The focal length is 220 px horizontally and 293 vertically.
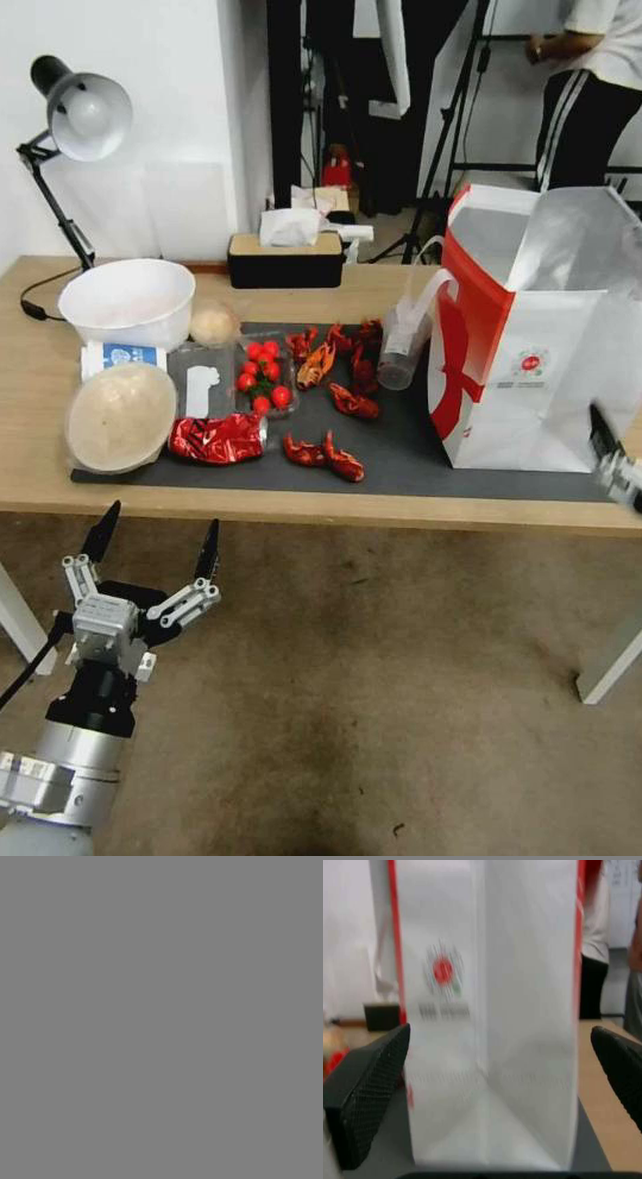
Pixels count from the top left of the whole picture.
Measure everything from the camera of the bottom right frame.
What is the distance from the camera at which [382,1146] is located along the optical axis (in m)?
0.331

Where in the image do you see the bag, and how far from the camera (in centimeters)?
(489, 1016), 23.4 centimeters

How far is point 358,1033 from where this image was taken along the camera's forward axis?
0.798 m

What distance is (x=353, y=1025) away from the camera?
33.60 inches

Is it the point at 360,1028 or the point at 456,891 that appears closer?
the point at 456,891

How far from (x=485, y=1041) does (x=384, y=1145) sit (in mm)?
220

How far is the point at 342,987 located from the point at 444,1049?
79.8 centimetres

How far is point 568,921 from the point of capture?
0.201 metres

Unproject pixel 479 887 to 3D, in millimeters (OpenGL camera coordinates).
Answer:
(-3, 95, -211)

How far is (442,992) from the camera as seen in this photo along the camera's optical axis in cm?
23.2

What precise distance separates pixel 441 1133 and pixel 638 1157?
260mm

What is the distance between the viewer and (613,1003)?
2.568 metres

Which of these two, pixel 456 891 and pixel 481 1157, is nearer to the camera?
pixel 456 891

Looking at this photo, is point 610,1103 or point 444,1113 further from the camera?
point 610,1103

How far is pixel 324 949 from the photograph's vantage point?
0.854 meters

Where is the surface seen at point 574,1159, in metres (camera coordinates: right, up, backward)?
(0.123, -0.140, -0.291)

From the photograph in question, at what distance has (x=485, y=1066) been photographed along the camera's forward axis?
0.244m

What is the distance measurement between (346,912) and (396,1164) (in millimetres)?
791
